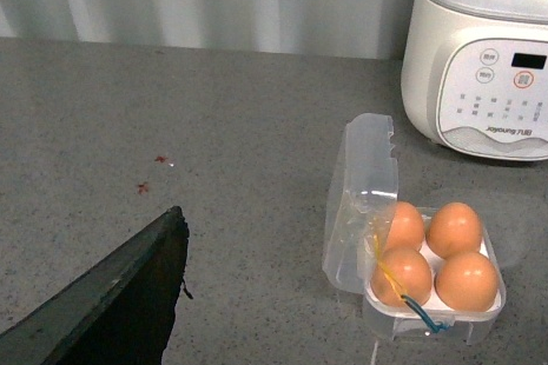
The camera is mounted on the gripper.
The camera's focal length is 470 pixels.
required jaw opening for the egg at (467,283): 41 millimeters.
